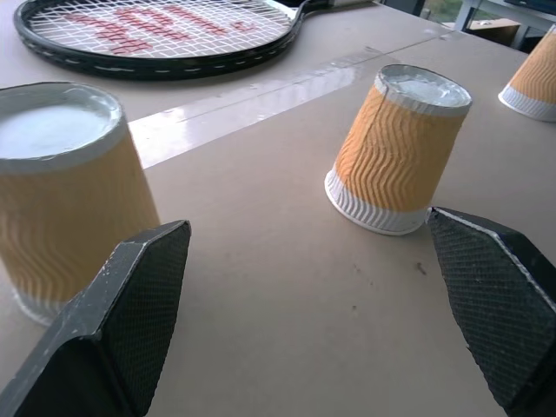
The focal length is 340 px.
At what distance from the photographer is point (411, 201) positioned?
0.646 ft

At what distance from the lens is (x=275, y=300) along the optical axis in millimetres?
170

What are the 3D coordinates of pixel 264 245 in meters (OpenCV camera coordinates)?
(-0.008, 0.020, 0.194)

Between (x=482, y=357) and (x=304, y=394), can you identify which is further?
(x=304, y=394)

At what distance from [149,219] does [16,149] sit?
53mm

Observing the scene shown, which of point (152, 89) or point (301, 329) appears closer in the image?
point (301, 329)

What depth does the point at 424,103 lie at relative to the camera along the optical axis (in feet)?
0.542

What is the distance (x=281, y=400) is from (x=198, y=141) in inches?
7.46

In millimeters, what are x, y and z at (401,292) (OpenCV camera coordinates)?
(66, 44, 182)

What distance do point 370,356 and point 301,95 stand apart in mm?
263

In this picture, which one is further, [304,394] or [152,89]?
[152,89]

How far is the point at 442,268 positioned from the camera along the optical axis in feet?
0.320

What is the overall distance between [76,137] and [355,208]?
0.506ft

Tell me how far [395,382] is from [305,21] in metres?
0.542

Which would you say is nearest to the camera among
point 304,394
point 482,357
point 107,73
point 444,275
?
point 482,357

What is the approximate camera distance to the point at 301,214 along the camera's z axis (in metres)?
0.217

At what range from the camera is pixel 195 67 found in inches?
13.05

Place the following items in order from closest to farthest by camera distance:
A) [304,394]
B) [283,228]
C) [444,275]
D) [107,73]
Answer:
[444,275] < [304,394] < [283,228] < [107,73]

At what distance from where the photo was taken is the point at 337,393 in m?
0.140

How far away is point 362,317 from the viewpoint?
0.168 metres

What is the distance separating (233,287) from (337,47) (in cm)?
40.6

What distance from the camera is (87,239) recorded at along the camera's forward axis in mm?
118

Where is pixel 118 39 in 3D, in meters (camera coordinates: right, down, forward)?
(-0.173, -0.185, 0.368)
